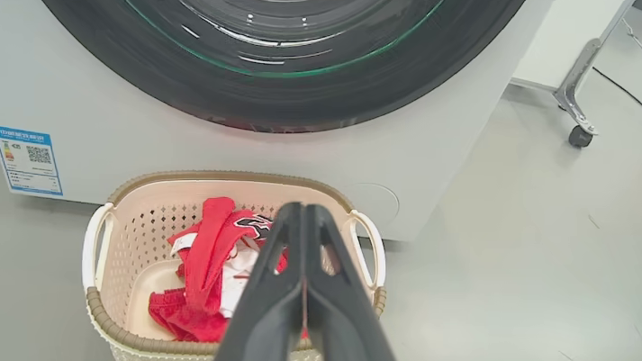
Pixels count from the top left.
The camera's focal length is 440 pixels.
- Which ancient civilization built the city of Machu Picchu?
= Machu Picchu was built by the Inca.
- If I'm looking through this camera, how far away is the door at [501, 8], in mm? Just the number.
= 397
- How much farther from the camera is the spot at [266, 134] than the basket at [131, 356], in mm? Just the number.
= 161
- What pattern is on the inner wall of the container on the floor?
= Rows of small round holes
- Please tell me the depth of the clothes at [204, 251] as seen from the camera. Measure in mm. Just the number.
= 453
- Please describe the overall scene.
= A dark gripper points down toward a light-coloured basket holding red and white fabric. Behind the basket is a white machine with a large round dark door, and part of a wheeled stand shows on the pale floor at the upper right.
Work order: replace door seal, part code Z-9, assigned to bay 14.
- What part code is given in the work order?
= The part code is Z-9.
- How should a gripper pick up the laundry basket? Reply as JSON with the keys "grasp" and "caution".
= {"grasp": "hold it by the white side handles", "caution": "keep it level so nothing inside falls out"}
